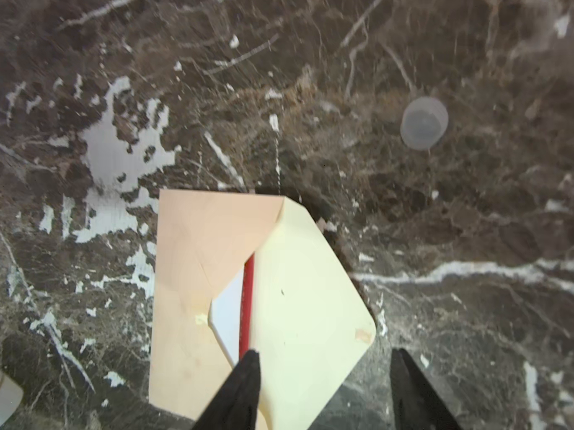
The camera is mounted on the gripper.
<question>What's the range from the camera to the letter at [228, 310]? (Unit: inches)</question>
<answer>8.2 inches.</answer>
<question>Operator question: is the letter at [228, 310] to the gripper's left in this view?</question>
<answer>Yes.</answer>
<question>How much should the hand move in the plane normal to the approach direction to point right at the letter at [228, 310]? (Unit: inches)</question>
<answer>Left: 2.7 inches and down: 3.4 inches.</answer>
